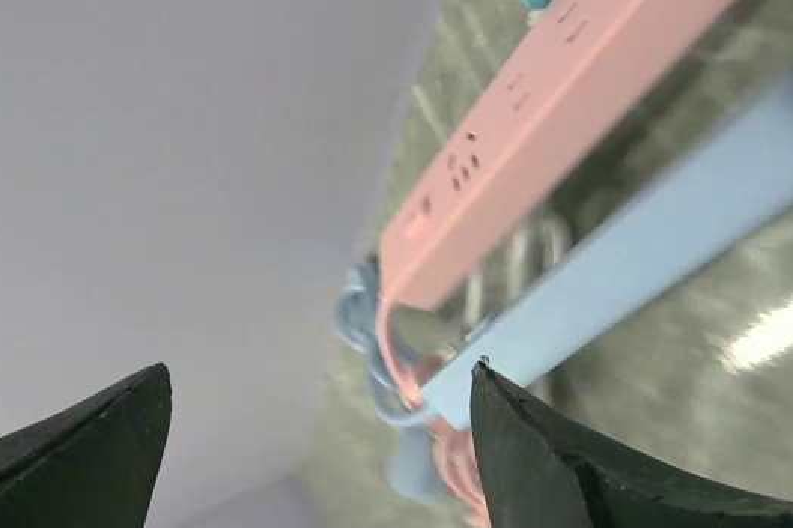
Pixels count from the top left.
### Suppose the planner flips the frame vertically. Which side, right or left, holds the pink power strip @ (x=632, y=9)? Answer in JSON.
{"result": "right"}

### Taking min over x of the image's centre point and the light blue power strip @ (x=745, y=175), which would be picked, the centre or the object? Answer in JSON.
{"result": "the centre"}

